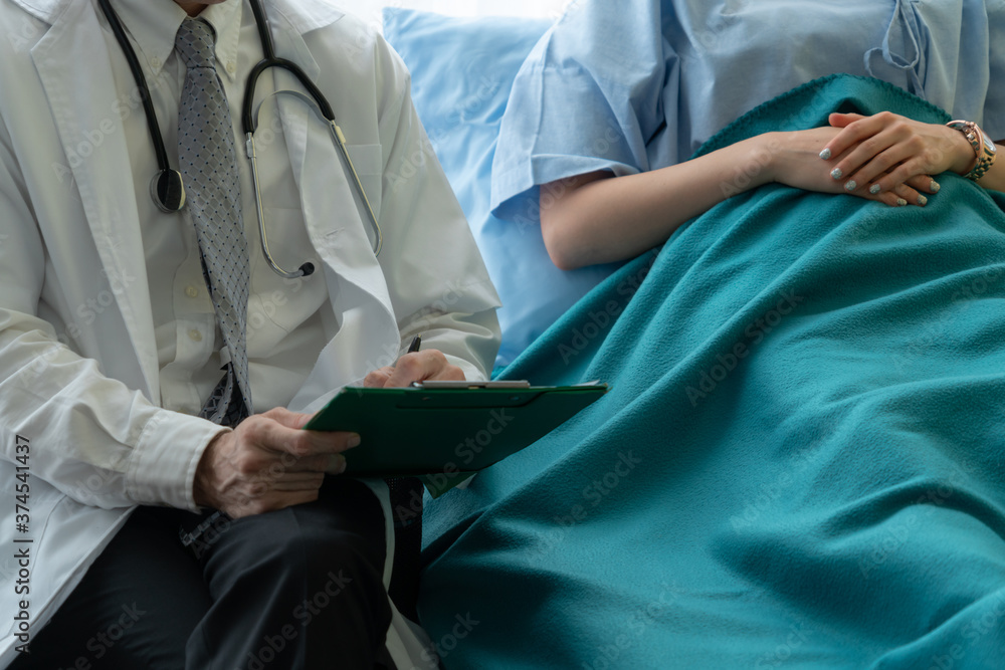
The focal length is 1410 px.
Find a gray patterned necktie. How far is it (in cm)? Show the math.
Pixel: (214, 211)
Edge pixels: (190, 18), (238, 422)
Apparent span = sqrt((238 - 190)**2 + (422 - 18)**2) = 407 px
Physical span ~ 42.3 cm
Distance from the camera = focal length * physical span / apparent span = 1410 * 42.3 / 407 = 146.5 cm
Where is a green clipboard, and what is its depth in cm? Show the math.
Pixel: (445, 427)
Edge pixels: (304, 427), (605, 391)
Apparent span = sqrt((605 - 304)**2 + (427 - 391)**2) = 303 px
Physical span ~ 28.1 cm
Distance from the camera = focal length * physical span / apparent span = 1410 * 28.1 / 303 = 130.8 cm
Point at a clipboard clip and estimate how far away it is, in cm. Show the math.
Pixel: (470, 384)
Edge pixels: (411, 385), (530, 384)
Apparent span = sqrt((530 - 411)**2 + (385 - 384)**2) = 119 px
Physical span ~ 10.4 cm
Distance from the camera = focal length * physical span / apparent span = 1410 * 10.4 / 119 = 123.2 cm
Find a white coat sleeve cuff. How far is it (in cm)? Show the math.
Pixel: (169, 459)
Edge pixels: (146, 503), (191, 416)
Apparent span = sqrt((191 - 146)**2 + (503 - 416)**2) = 98 px
Physical span ~ 9.4 cm
Distance from the camera = focal length * physical span / apparent span = 1410 * 9.4 / 98 = 135.2 cm
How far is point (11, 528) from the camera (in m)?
1.37
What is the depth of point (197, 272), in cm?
149.6
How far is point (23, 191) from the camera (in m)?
1.41
